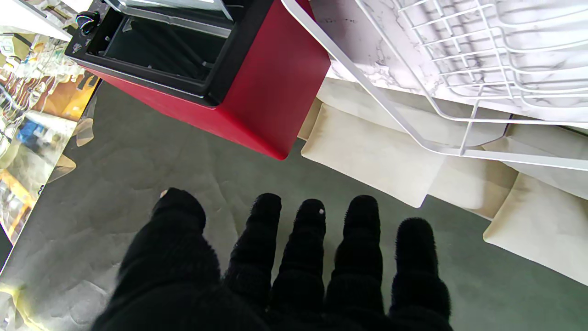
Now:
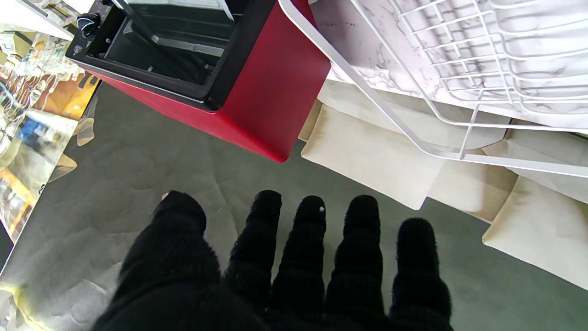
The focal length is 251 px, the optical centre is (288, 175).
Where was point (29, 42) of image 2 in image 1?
[28, 44]
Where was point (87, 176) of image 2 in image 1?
[86, 176]
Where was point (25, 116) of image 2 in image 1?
[25, 117]
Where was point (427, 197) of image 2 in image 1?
[427, 195]
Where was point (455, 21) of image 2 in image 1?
[455, 15]
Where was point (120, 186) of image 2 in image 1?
[120, 186]
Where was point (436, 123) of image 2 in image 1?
[437, 121]
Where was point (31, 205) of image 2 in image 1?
[30, 206]
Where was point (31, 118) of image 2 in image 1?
[30, 120]
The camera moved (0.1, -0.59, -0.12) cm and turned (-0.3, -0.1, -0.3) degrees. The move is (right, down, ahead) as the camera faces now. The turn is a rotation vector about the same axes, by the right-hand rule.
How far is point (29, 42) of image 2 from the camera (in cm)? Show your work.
Match in image 1: (28, 44)
Lens distortion: too large to triangulate
Estimated depth ~ 177.9 cm
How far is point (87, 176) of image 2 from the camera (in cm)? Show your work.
Match in image 1: (86, 176)
Lens distortion: small
Corrected for the turn = (86, 176) rotated by (0.3, 0.1, 0.3) degrees = (87, 174)
Disparity in y = 174 - 176 = -2 px, too small to triangulate
Estimated depth ~ 83.5 cm
